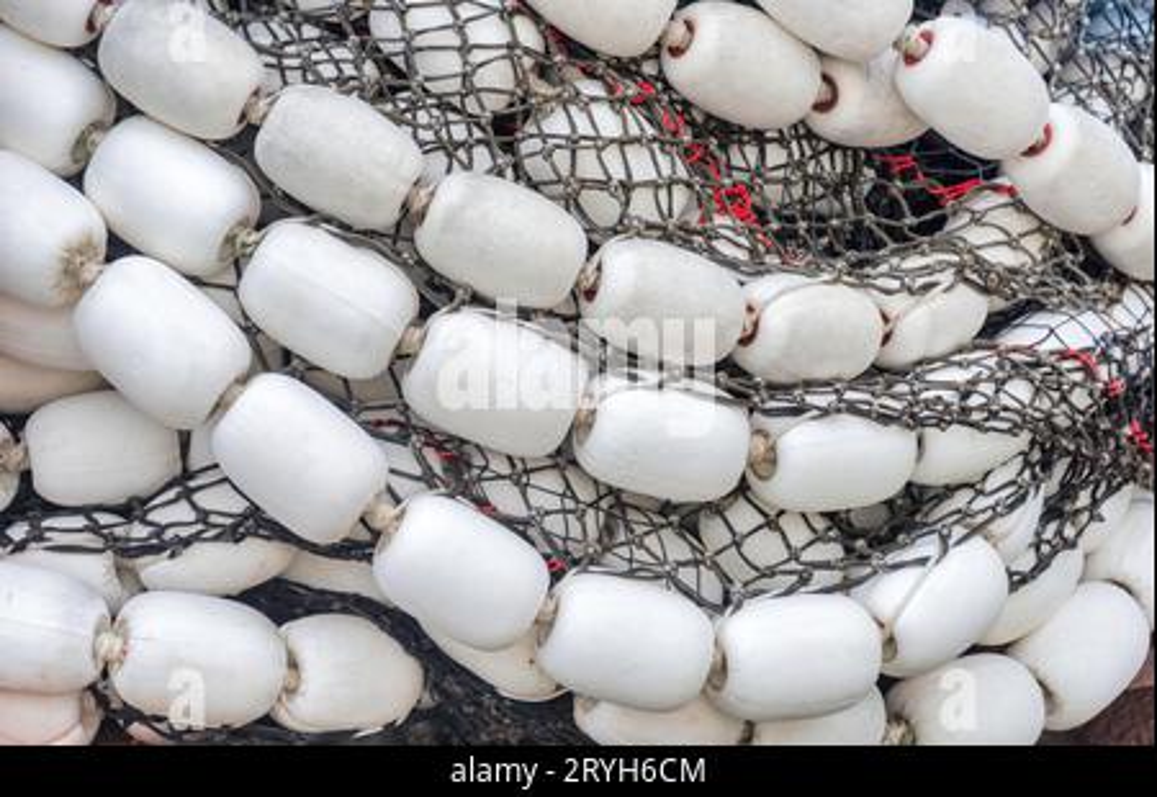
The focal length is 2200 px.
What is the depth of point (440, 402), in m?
1.829
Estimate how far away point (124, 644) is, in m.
1.823
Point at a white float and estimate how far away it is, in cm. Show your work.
Pixel: (494, 384)
Edge pixels: (415, 358), (577, 410)
Size in the image = sqrt((577 - 415)**2 + (410 - 358)**2) = 170 px
Actual size ~ 14.1 cm
Depth = focal length * actual size / size in the image = 2200 * 14.1 / 170 = 182.5 cm
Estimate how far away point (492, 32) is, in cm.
192.0
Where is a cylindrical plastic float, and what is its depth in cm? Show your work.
Pixel: (327, 299)
Edge pixels: (253, 258), (399, 340)
Size in the image = sqrt((399 - 253)**2 + (340 - 258)**2) = 167 px
Actual size ~ 13.9 cm
Depth = focal length * actual size / size in the image = 2200 * 13.9 / 167 = 183.1 cm
